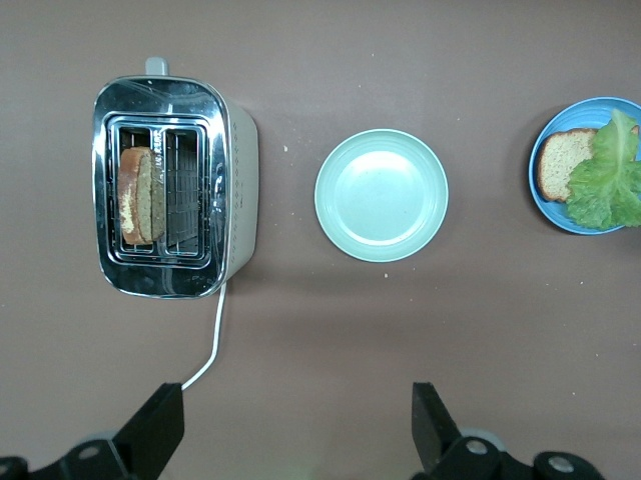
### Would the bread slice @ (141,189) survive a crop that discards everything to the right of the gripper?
yes

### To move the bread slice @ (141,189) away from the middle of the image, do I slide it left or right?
left

